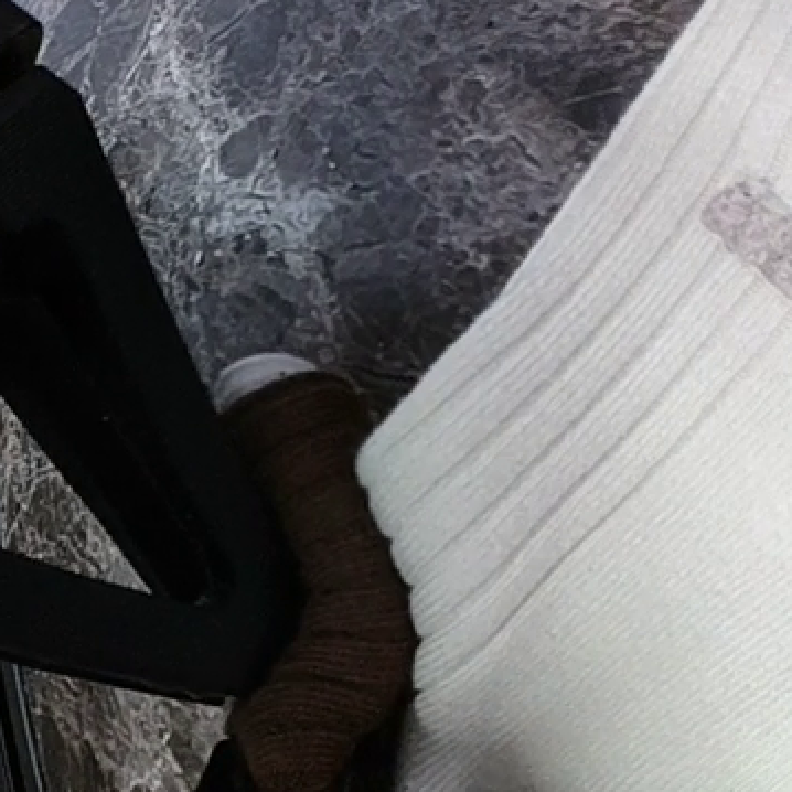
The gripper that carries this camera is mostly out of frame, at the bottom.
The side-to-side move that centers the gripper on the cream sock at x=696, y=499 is 4.3 centimetres to the right.
